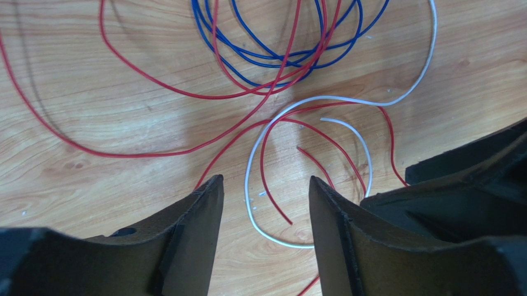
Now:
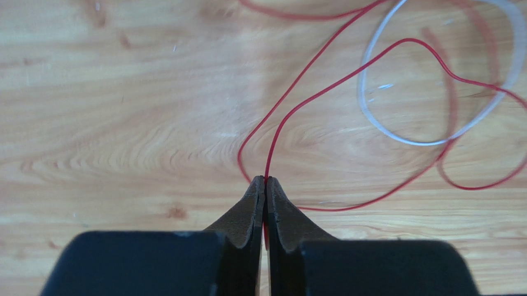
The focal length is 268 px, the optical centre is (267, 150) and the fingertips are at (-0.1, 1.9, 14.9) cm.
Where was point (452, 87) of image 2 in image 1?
[328, 176]
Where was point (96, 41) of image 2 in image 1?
out of view
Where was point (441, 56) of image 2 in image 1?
[307, 154]
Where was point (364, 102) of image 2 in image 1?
[249, 211]
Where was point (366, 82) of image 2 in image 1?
[248, 191]
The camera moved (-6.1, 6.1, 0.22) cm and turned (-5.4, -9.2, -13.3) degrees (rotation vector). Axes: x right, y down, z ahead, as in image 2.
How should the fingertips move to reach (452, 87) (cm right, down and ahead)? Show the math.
Same point in image 1: (328, 176)
Lens distortion: small
With the camera's turn undone = (328, 176) rotated by (5.4, 9.2, 13.3) degrees = (369, 170)
Parallax in x = 369 - 452 = -83 px
Pixels from centre = 369 - 267 = 102 px
Depth = (focal length · move right - pixels from centre · move ahead) / parallax = (268 · (-6.1) - 102 · 0.22) / (-83) = (-1634.8 - 22.44) / (-83) = -1657.24 / (-83) = 20.0 cm
Right of the camera ≈ 14.0 cm
Down from the camera ≈ -4.8 cm
Offset = (right, down, depth) - fingertips = (14.0, -4.8, 20.0) - (-0.1, 1.9, 14.9) = (14.1, -6.7, 5.1) cm
Would closing now pinch that exact spot? no
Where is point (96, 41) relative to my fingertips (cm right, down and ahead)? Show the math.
Same point in image 1: out of view, so can't triangulate
Depth ≈ 18.6 cm
Right of the camera ≈ -12.0 cm
Down from the camera ≈ -7.7 cm
Offset = (right, down, depth) - fingertips = (-12.0, -7.7, 18.6) - (-0.1, 1.9, 14.9) = (-11.9, -9.6, 3.7) cm
Would closing now pinch that exact spot? no
